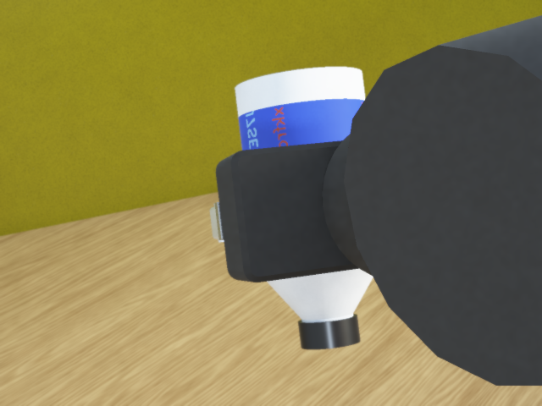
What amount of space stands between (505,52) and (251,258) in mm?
157

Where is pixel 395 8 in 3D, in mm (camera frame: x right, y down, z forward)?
(434, -679, 3002)

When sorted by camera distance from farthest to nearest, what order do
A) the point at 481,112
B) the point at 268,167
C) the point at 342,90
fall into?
the point at 342,90 → the point at 268,167 → the point at 481,112

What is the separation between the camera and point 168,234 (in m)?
2.685

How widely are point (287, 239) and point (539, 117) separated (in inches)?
6.17

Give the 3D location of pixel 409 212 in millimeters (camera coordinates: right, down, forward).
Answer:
(33, 2, 208)

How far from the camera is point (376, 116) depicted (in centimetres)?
20.7

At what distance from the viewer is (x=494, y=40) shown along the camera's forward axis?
0.186m

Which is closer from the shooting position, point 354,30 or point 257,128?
point 257,128

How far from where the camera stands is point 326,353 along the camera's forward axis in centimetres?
198.5

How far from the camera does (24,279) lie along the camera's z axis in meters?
2.466

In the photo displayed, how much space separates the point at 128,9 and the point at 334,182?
8.173 feet

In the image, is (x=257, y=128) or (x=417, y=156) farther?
(x=257, y=128)

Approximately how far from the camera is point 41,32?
2.612 m

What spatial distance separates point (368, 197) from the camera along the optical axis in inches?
8.56

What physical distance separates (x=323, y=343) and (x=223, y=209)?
0.372 ft

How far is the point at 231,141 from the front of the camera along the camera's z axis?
116.13 inches

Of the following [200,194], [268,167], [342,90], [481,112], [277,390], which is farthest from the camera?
[200,194]

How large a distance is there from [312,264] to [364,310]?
1.863m

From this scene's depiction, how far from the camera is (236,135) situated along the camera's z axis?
2949mm

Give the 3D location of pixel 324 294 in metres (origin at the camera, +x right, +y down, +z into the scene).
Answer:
(0.026, 0.044, 0.411)

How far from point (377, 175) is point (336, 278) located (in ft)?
0.650

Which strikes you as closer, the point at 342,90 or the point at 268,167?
the point at 268,167
